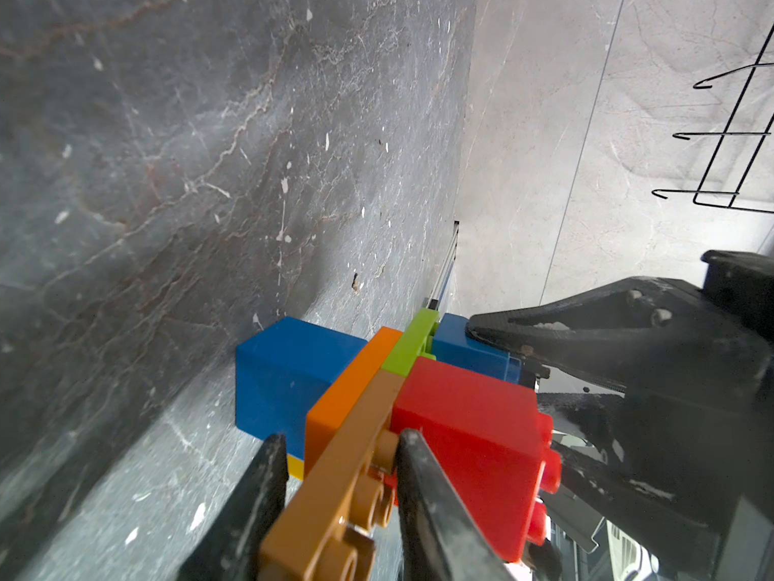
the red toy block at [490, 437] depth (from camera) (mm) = 85
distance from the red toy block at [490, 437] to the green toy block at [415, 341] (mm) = 43
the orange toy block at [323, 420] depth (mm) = 86
